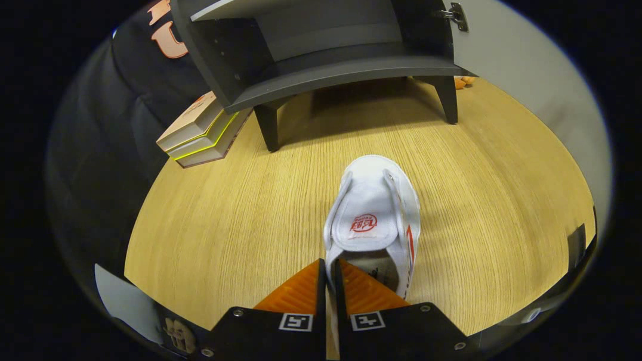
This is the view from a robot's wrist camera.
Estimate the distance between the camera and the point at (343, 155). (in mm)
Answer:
284
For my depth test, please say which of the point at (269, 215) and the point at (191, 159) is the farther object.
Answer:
point at (191, 159)
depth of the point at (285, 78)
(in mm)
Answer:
251
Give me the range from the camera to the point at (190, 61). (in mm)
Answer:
472
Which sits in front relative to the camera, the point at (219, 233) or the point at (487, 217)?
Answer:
point at (487, 217)
